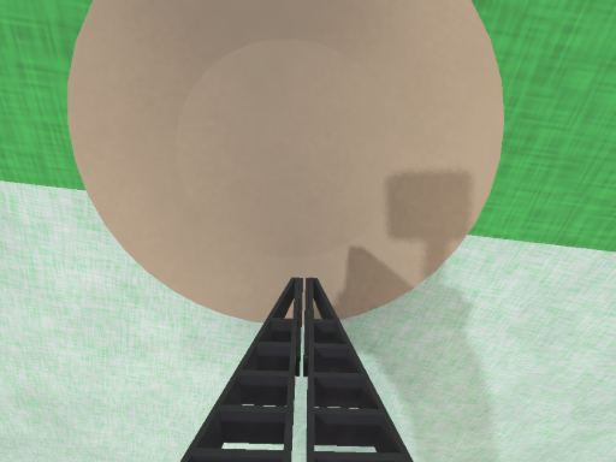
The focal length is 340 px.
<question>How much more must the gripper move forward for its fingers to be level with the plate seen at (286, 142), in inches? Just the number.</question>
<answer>4.6</answer>
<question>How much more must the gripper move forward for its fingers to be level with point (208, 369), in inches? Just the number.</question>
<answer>4.6</answer>
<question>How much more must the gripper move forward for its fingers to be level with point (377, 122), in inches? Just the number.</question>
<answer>4.6</answer>
